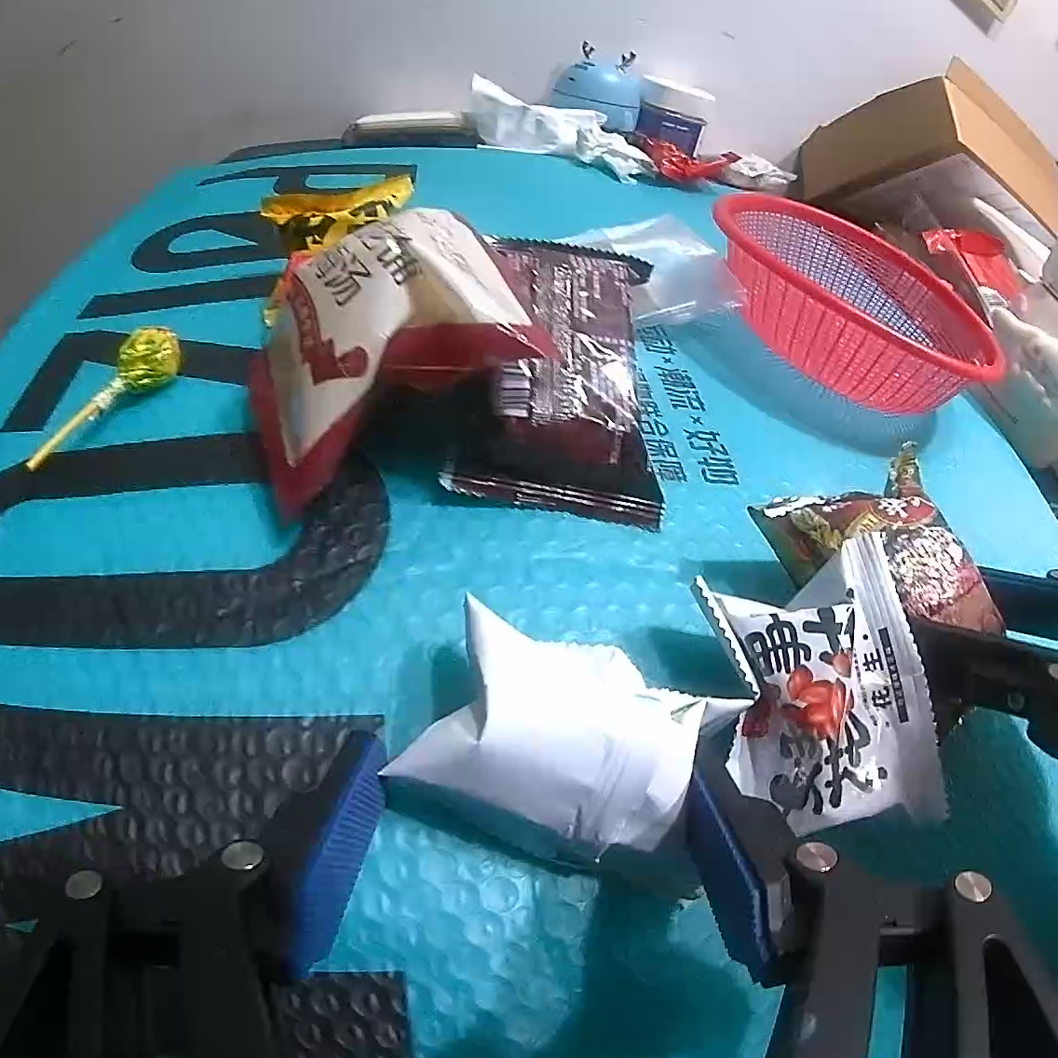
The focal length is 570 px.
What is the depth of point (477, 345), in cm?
13.2
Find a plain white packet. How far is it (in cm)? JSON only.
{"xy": [564, 740], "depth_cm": 10.2}
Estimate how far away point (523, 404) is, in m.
0.156
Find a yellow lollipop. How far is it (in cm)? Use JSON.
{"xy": [151, 354], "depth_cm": 16.5}
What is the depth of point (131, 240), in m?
0.247
